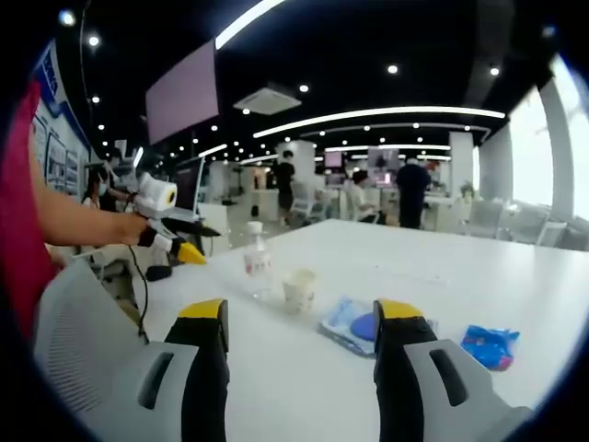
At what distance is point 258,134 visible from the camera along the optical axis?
4.965 m

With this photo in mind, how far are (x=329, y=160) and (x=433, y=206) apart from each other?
212.5 cm

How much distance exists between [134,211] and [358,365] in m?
0.458

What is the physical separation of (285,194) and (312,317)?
356.8 centimetres

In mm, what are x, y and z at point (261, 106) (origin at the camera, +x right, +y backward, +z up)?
(-700, -3241, 2100)

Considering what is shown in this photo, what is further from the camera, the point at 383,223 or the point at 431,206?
the point at 431,206

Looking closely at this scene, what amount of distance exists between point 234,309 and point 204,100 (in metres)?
0.695

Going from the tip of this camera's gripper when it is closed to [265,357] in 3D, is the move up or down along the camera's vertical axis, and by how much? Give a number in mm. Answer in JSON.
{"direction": "down", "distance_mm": 166}

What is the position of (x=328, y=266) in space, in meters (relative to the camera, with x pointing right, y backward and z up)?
(0.092, -0.596, -0.156)

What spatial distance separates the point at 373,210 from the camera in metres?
2.732

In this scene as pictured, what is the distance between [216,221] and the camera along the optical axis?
2064 millimetres

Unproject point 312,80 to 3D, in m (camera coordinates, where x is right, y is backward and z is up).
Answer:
(0.240, -2.813, 2.388)

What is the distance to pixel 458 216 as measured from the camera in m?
2.152

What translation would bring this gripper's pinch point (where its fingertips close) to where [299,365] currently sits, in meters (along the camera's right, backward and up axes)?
(-0.010, -0.105, -0.168)

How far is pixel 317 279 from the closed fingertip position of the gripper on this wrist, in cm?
40.6

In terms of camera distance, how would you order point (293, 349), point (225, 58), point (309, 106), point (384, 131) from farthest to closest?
point (384, 131) → point (309, 106) → point (225, 58) → point (293, 349)

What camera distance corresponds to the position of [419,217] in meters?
2.370

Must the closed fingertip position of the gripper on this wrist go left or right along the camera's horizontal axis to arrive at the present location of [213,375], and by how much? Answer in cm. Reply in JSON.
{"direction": "left", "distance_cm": 4.1}

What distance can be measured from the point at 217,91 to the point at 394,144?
235.41 inches

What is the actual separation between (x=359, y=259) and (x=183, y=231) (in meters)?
0.544

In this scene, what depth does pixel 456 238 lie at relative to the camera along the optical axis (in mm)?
779

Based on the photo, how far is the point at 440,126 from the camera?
3771 millimetres

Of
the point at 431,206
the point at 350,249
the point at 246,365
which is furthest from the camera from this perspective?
the point at 431,206

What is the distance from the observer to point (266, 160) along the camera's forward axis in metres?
5.150

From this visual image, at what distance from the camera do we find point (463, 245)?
66.7 cm

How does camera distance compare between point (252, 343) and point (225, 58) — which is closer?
point (252, 343)

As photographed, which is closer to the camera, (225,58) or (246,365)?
(246,365)
